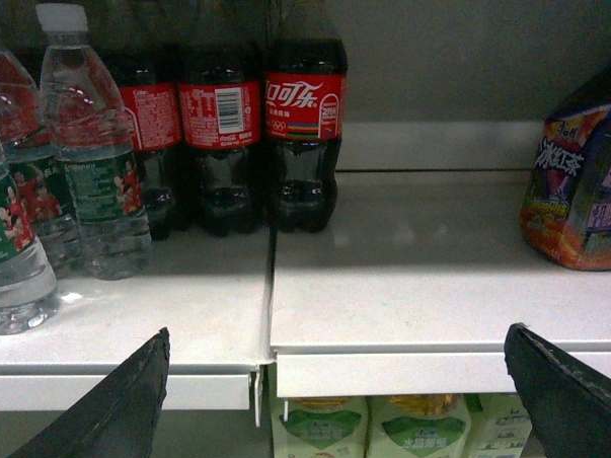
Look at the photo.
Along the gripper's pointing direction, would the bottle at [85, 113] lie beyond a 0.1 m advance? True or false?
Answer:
true
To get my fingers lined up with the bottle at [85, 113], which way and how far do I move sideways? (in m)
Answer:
left: 0.175
